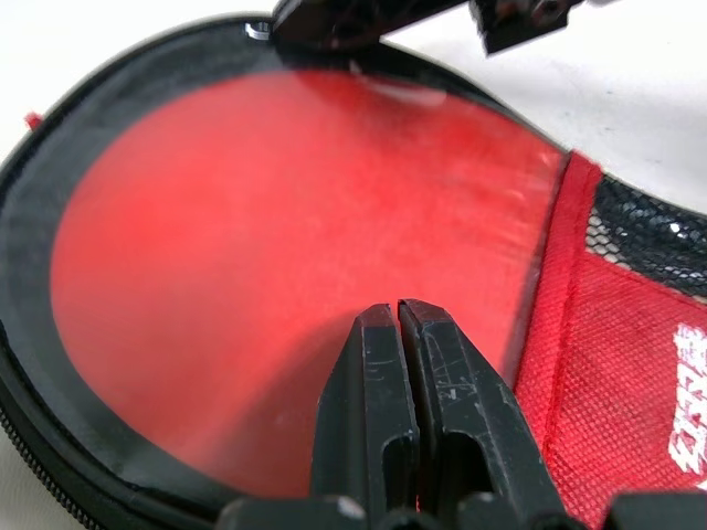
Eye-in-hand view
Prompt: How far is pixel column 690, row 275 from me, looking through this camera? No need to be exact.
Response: About 0.13 m from the camera.

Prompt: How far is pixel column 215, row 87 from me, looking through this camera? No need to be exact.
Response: About 0.14 m from the camera.

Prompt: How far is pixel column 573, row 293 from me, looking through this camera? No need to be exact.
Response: About 0.12 m from the camera.

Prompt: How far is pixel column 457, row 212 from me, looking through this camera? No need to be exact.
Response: About 0.13 m from the camera.

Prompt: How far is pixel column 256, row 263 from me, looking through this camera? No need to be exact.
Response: About 0.11 m from the camera.

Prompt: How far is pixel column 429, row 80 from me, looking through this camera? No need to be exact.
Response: About 0.16 m from the camera.

